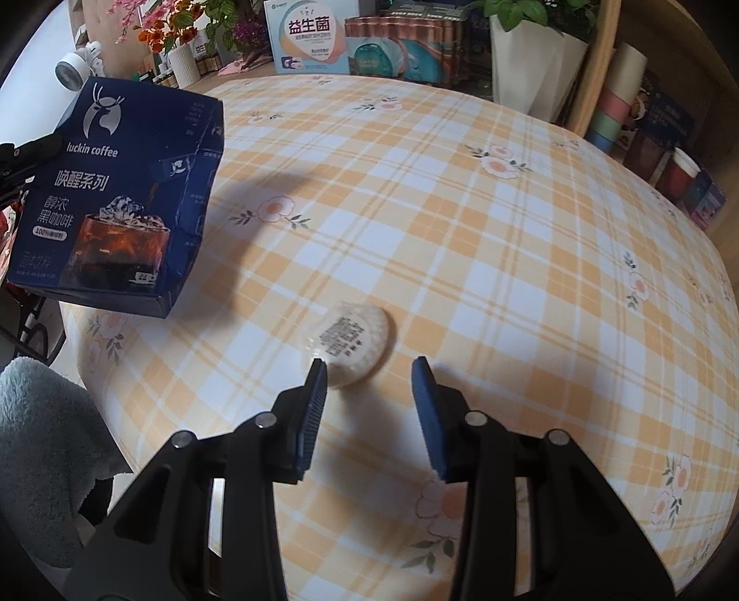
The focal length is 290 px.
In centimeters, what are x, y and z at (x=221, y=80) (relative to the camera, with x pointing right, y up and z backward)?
(-49.3, 72.1, -64.4)

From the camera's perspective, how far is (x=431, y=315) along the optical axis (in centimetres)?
15.9

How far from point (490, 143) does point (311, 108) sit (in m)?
0.236

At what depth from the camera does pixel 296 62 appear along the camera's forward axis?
51.4 centimetres

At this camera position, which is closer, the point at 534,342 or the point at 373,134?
the point at 534,342

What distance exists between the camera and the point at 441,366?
5.65 inches

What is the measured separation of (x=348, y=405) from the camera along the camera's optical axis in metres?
0.134

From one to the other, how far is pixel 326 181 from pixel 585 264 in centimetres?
22.4

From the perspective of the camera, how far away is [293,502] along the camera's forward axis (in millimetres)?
108

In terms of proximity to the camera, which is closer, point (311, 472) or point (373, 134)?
point (311, 472)

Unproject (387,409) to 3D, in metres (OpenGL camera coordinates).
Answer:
(0.009, -0.056, -0.133)

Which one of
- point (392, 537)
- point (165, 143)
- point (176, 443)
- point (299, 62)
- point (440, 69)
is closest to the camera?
point (176, 443)

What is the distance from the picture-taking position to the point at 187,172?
0.143 metres

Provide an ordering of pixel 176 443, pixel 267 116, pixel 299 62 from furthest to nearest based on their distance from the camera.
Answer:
pixel 299 62 → pixel 267 116 → pixel 176 443

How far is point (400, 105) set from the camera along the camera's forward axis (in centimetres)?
31.5

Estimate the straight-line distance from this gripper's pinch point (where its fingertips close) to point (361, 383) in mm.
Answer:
14

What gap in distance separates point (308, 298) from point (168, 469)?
12.5 centimetres

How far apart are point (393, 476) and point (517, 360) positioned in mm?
91

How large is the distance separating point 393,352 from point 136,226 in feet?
0.537

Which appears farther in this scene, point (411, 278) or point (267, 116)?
point (267, 116)

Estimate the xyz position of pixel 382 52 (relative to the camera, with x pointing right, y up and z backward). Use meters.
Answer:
(0.023, 0.434, -0.367)

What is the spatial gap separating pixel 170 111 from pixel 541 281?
27.7 centimetres

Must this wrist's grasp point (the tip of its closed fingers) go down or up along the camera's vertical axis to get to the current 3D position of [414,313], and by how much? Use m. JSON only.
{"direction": "up", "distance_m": 0.027}

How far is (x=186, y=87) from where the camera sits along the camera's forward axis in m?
0.720

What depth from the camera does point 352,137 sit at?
266mm

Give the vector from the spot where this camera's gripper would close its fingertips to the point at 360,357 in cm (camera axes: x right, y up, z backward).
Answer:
(-0.5, 0.7, -0.9)

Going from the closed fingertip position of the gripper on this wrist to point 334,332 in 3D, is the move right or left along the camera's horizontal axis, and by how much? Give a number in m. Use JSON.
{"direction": "left", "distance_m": 0.019}
